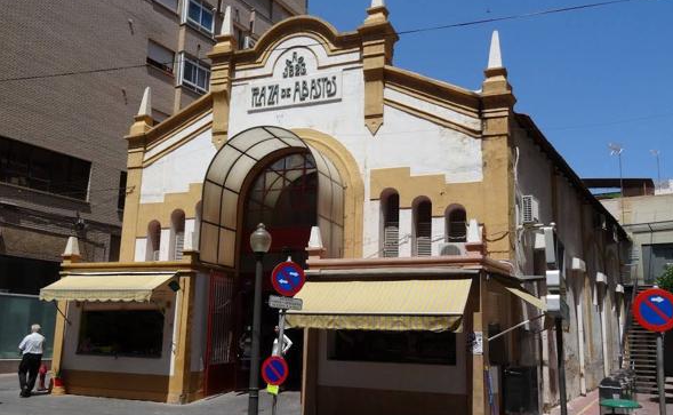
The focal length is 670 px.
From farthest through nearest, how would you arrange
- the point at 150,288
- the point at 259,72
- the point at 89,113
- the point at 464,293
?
the point at 89,113, the point at 259,72, the point at 150,288, the point at 464,293

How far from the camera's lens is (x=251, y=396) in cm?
1148

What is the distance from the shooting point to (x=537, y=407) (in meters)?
14.8

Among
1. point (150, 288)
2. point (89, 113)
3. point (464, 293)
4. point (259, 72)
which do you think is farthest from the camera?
point (89, 113)

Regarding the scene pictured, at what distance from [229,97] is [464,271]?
8.83 m

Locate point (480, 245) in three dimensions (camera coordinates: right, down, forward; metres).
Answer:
(2.76, 0.72, 12.88)

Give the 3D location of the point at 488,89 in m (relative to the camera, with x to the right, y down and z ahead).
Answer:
(3.40, -2.63, 15.00)

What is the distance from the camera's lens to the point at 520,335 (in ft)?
50.0

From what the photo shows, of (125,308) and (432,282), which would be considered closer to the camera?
(432,282)

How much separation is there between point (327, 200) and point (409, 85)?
3.47 m

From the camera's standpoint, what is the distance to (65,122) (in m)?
24.2

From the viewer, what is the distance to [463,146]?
15.2m

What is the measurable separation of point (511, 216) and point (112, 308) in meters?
10.1

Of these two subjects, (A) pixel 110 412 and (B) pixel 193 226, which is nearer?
(A) pixel 110 412

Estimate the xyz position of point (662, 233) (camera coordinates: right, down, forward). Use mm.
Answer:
(15791, 1274, 32553)

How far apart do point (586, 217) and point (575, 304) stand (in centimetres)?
399

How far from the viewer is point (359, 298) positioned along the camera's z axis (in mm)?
12990

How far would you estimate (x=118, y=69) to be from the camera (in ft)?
88.2

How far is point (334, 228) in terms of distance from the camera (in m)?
15.6

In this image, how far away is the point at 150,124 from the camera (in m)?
19.9

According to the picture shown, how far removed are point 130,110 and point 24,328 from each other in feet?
31.7

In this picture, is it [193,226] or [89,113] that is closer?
[193,226]

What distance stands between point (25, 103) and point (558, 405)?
62.7ft
